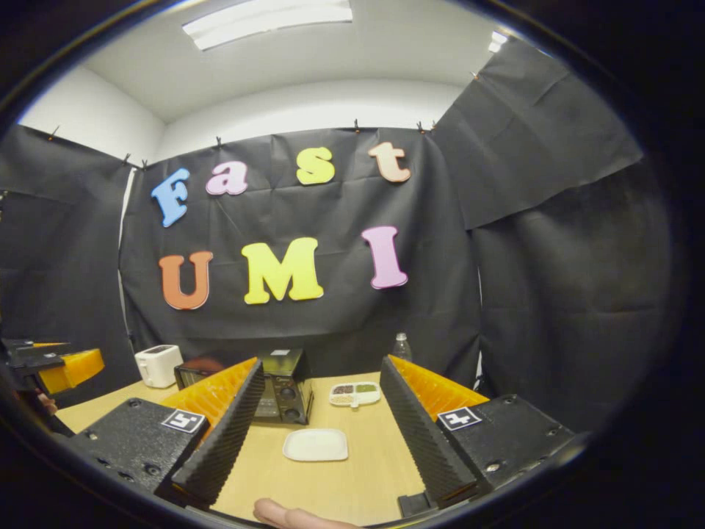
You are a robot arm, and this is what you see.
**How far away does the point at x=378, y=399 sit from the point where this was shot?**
22.9 in

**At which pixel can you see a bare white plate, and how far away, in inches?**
x=316, y=444, 14.5 in

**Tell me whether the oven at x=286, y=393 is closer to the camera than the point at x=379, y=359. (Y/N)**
Y

